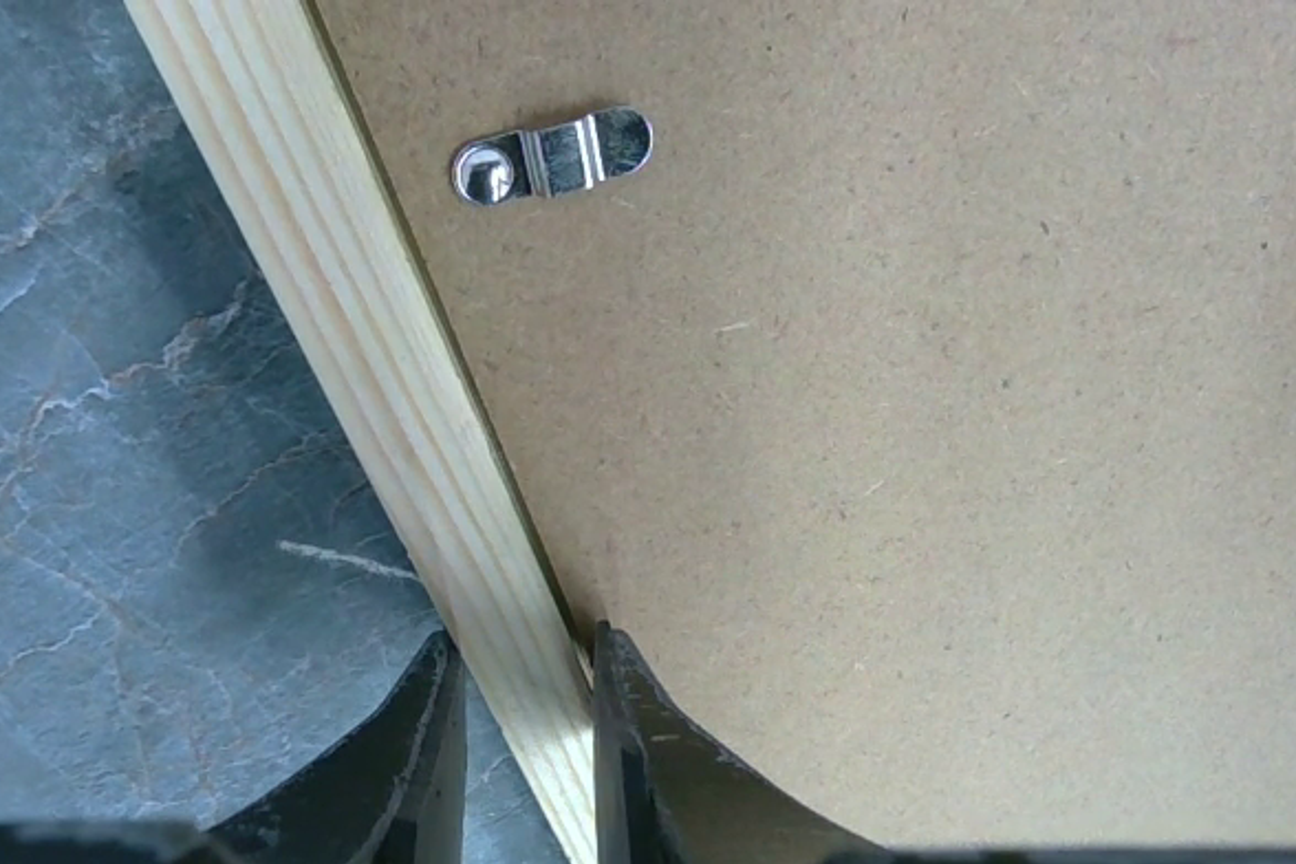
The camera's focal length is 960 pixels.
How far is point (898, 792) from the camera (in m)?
0.192
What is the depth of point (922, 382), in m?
0.144
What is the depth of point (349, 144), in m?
0.108
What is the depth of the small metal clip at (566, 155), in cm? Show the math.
Actual span ≈ 2.5 cm
Endpoints: (453, 182), (650, 136)
Apparent span = √((650 − 453)² + (182 − 136)²) = 202 px
Distance from the camera = focal length × actual span / apparent span = 960 × 2.5 / 202 = 11.9 cm
